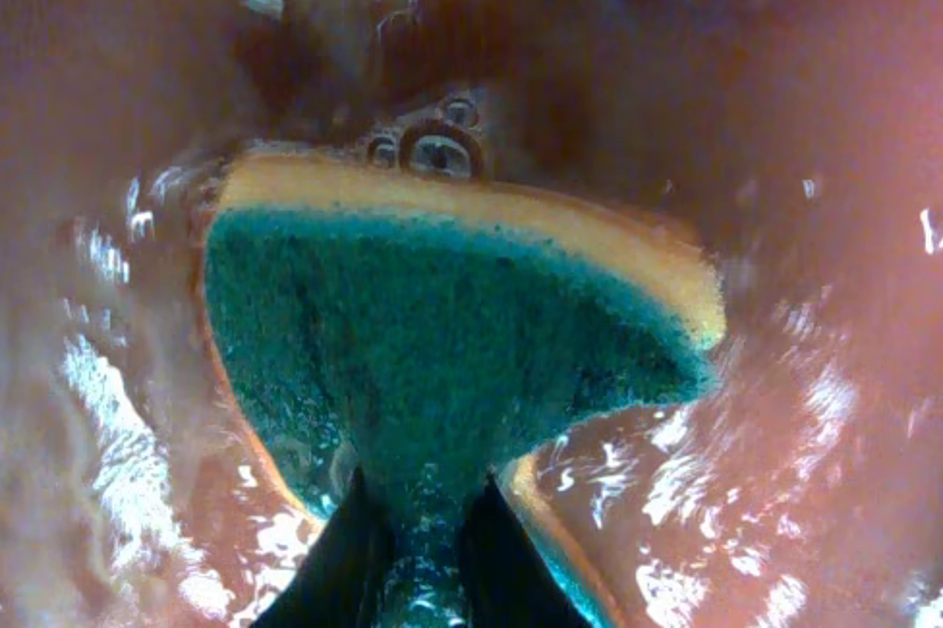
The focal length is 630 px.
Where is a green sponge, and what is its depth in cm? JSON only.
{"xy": [429, 337], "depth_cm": 7.5}
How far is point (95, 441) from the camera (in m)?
0.09
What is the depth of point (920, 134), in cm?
8.0
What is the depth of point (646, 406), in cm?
8.7
